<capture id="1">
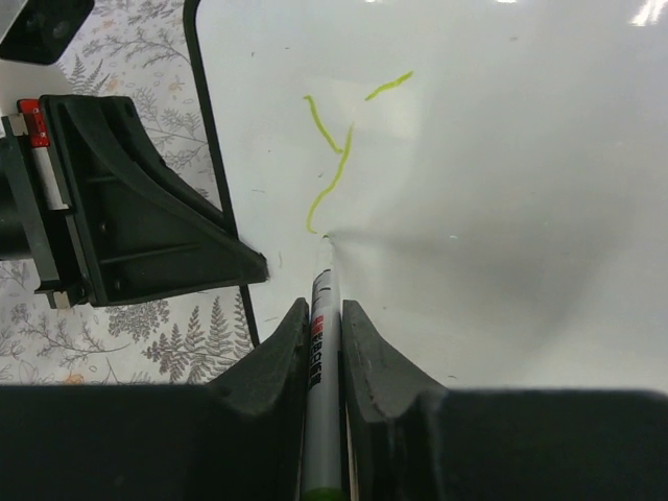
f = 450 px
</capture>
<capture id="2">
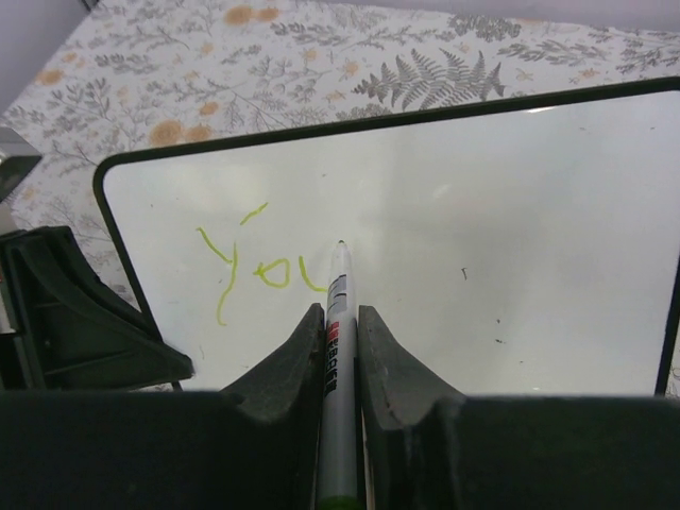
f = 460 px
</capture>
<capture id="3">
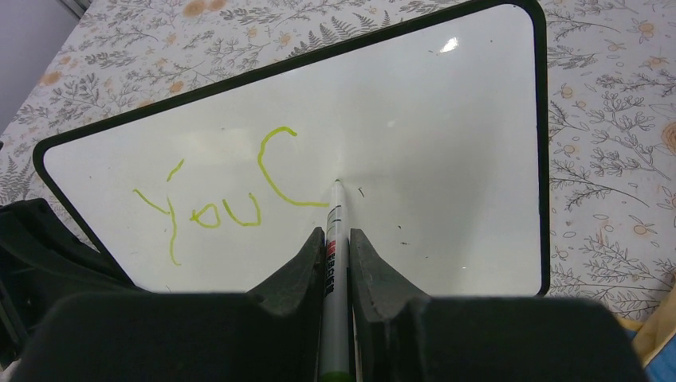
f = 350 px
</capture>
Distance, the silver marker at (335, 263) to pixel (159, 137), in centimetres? 14.1
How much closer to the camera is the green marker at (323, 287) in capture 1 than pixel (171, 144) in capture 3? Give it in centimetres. 4.0
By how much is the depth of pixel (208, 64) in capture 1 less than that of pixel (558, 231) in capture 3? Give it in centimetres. 11.2
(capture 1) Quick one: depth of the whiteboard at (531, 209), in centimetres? 18.1
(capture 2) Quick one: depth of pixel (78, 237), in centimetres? 46.4
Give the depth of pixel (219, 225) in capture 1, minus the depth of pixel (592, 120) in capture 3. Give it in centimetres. -10.0
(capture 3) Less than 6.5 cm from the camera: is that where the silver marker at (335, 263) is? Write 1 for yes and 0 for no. 0
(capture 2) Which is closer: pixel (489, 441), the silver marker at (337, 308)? pixel (489, 441)
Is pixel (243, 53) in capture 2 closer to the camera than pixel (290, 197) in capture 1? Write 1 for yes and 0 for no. 0
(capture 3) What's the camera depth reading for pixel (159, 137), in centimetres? 19.8
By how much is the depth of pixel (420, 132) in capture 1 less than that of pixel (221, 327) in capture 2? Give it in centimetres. 10.4
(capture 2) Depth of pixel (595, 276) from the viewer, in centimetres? 24.6
